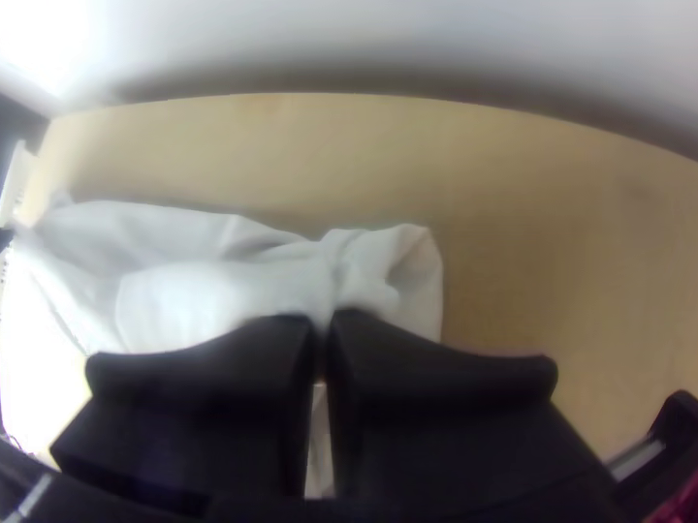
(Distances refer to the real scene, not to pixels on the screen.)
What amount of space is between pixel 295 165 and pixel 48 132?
62.7 cm

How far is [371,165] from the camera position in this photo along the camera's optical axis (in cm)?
21.6

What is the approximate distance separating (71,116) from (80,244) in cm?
35.4

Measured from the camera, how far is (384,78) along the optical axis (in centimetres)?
34.5

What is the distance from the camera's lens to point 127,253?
0.246 meters

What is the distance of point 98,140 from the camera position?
336mm

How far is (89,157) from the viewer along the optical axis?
1.104 ft

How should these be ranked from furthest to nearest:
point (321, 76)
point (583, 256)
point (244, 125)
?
point (321, 76) > point (244, 125) > point (583, 256)

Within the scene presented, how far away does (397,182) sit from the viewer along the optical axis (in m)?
0.210

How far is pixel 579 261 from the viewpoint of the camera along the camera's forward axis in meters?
0.169

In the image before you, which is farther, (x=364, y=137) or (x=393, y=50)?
(x=393, y=50)

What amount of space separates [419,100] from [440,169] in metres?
0.056

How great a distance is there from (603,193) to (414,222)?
0.133m

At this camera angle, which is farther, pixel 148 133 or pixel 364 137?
pixel 148 133

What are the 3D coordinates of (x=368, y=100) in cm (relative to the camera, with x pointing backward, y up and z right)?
(-22.5, 11.8, 1.6)

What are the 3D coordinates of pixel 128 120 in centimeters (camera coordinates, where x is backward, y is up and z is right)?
(-31.7, 16.8, -27.2)

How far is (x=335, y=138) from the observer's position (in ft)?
0.746
